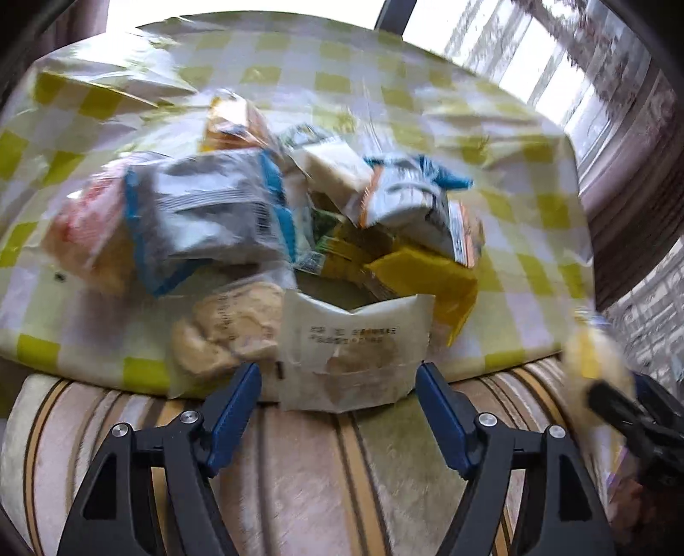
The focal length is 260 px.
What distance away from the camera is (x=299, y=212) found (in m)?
0.160

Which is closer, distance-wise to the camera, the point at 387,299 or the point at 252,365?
the point at 252,365

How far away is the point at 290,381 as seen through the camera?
4.63 inches

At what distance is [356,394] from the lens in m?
0.122

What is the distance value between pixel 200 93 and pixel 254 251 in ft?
1.121

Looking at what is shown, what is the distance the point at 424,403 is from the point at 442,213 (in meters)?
0.100

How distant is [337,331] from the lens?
11.4 cm

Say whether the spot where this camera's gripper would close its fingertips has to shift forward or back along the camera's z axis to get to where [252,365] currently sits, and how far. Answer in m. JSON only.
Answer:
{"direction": "back", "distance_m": 0.028}

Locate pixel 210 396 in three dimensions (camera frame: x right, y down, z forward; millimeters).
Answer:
(-45, 36, 82)

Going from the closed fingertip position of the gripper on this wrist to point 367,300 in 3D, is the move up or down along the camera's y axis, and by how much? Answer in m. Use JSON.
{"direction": "up", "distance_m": 0.031}

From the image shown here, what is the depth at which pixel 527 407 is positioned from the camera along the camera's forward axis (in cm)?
13.1

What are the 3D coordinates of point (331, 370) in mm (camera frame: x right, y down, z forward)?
(-2, 34, 117)

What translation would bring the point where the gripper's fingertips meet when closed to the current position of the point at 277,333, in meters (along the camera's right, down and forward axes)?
(-0.027, -0.017, -0.011)

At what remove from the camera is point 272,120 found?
0.851 feet

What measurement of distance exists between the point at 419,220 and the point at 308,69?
378 millimetres

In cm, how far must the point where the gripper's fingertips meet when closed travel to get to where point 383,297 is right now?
4.6

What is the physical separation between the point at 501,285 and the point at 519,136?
0.298 meters

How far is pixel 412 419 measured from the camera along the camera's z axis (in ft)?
0.423

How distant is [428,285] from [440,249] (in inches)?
0.85

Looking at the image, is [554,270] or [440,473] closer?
[440,473]

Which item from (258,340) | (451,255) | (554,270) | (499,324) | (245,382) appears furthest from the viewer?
(554,270)

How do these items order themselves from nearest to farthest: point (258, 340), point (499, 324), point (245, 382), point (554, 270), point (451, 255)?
point (245, 382), point (258, 340), point (451, 255), point (499, 324), point (554, 270)

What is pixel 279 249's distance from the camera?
13.5 centimetres

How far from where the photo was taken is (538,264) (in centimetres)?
25.3

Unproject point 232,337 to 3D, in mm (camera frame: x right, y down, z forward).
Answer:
(-48, 20, 114)

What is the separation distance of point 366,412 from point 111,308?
0.160 meters

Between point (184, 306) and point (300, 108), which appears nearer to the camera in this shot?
point (184, 306)
